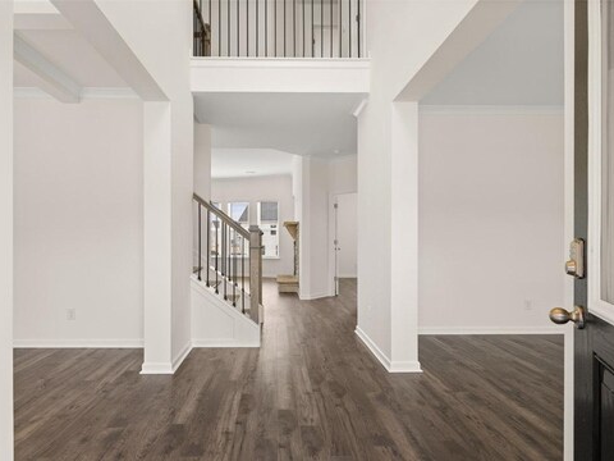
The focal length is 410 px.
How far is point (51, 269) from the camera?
427 cm

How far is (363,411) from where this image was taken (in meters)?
2.82

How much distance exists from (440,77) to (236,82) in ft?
7.08

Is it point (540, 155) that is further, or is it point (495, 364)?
point (540, 155)

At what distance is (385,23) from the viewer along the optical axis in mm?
3837

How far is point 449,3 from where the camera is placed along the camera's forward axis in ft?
7.99

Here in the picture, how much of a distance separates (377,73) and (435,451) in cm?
330

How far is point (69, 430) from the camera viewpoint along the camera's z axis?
2442 millimetres

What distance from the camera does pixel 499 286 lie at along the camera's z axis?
522 cm

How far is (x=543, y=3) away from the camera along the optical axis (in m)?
2.83

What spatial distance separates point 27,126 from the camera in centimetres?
429

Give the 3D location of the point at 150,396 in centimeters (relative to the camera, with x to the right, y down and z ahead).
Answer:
(-119, 125, 300)

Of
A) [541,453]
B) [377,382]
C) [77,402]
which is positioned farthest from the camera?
[377,382]

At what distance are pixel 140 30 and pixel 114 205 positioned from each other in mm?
2167

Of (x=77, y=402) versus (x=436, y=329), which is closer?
(x=77, y=402)

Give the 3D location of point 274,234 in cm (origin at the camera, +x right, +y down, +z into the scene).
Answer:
(-95, 13, 1153)

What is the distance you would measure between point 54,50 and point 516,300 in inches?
221

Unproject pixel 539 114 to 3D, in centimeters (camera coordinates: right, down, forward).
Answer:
(283, -142, 519)

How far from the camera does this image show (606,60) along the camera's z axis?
3.76ft

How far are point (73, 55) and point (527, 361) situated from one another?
503 cm

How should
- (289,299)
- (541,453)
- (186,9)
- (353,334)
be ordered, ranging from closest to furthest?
(541,453) < (186,9) < (353,334) < (289,299)

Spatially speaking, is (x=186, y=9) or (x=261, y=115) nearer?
(x=186, y=9)

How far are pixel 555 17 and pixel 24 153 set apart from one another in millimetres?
5061
